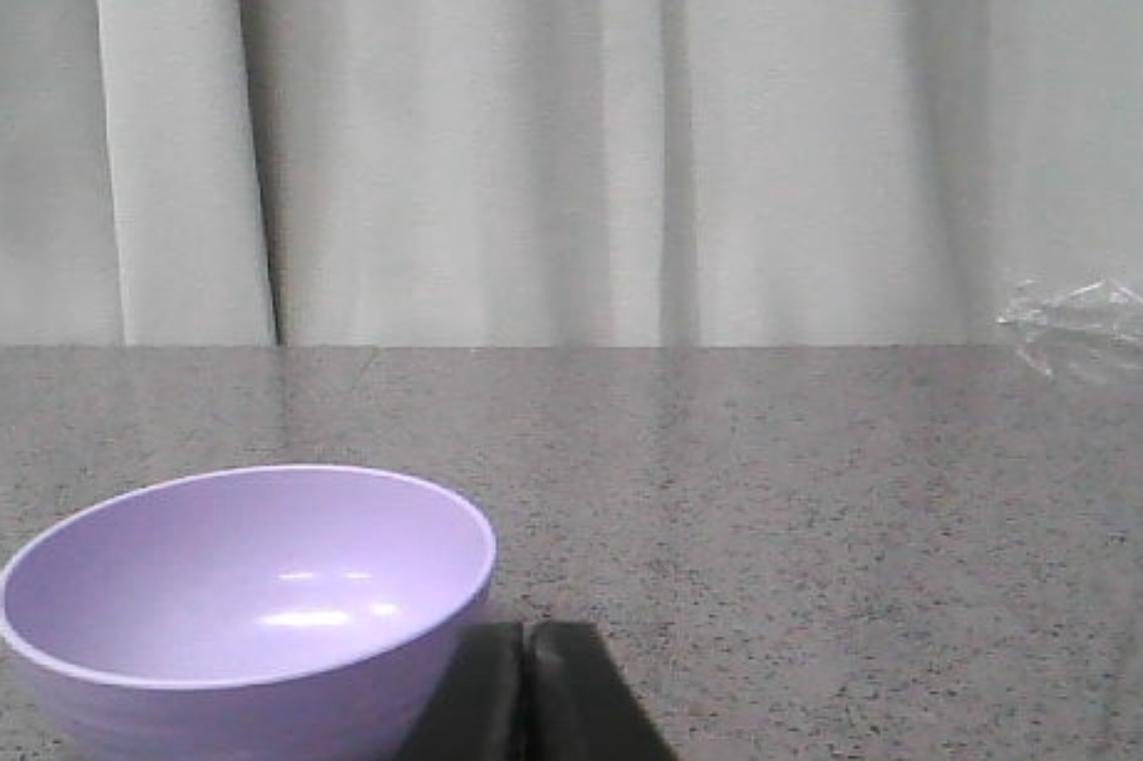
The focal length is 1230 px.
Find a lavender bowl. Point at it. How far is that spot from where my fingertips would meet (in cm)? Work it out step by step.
Where the fingertips would meet: pixel (527, 715), depth ≈ 12.0 cm
Lavender bowl: pixel (229, 633), depth ≈ 37.5 cm
Ahead = object depth − fingertip depth = 37.5 − 12.0 = 25.5 cm
Right of the fingertips ≈ -9.0 cm
Down from the fingertips ≈ 3.8 cm
Straight-line distance = √(ahead² + right² + down²) = √(25.5² + (-9.0)² + 3.8²) = 27.3 cm
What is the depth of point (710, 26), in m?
0.70
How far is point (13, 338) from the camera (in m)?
0.76
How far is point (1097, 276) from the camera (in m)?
0.73
